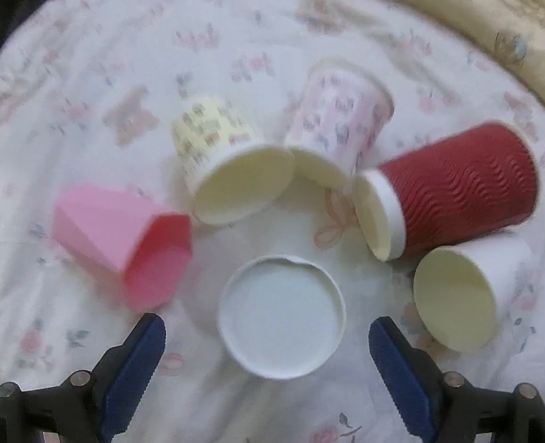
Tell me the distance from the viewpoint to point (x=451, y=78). 24.6 cm
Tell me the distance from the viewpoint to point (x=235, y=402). 16.1 cm
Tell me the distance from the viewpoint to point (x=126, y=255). 13.2 cm
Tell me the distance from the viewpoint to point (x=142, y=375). 8.3 cm
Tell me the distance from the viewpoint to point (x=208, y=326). 18.0 cm
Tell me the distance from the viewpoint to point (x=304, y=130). 17.5 cm
